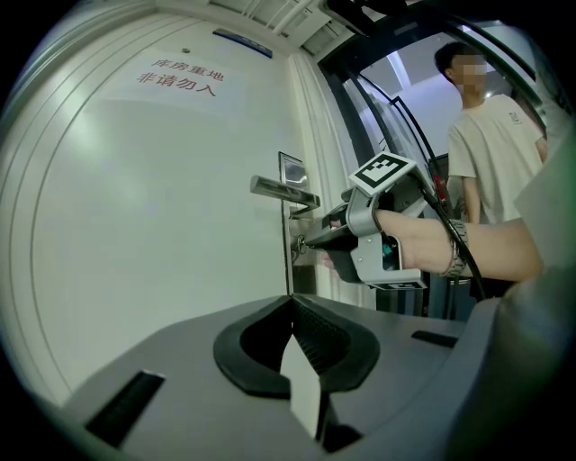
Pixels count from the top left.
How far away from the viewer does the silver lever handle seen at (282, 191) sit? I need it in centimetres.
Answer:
18.1 cm.
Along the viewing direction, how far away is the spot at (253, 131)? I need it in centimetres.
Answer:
24.3 cm.
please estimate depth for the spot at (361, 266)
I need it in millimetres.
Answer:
123 mm.
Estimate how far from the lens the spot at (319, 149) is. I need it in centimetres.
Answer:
32.4 cm.
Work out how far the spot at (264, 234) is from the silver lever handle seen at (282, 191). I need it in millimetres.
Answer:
83 mm.
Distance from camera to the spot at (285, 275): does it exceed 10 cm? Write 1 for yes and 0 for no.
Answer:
1
